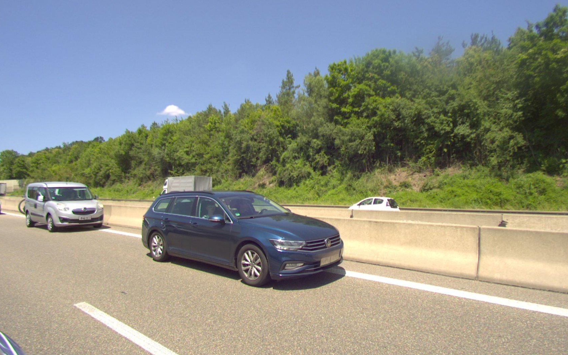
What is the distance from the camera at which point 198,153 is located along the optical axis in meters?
57.6

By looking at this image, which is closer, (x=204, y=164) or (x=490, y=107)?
(x=490, y=107)

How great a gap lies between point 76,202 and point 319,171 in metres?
32.7

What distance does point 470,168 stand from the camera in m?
32.1

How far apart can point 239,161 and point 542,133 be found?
3748 centimetres

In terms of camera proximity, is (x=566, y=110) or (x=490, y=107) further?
(x=490, y=107)

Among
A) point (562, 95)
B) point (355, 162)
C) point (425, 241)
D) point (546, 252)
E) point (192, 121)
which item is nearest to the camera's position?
point (546, 252)

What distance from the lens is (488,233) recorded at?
537cm

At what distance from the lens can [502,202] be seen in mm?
26744

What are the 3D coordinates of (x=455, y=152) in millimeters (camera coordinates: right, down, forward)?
(17907, -2578, 35396)

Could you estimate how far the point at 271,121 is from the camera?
1950 inches

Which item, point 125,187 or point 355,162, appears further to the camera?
point 125,187

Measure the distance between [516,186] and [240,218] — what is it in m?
30.3

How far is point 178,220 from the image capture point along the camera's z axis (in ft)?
20.5

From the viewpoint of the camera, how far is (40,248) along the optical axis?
28.1 feet

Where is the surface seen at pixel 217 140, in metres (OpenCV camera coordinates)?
(-11.98, -6.46, 59.77)

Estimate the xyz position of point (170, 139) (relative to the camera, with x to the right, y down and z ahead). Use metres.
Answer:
(-23.35, -7.65, 68.50)

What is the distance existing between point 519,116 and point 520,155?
11.5 ft

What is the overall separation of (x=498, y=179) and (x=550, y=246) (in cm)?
2777

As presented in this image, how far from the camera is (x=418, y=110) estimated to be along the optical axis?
34.7 meters

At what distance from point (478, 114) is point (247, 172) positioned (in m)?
31.9

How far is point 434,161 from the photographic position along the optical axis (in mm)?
34491

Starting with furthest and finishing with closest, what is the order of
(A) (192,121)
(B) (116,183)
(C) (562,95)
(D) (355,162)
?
(B) (116,183) → (A) (192,121) → (D) (355,162) → (C) (562,95)
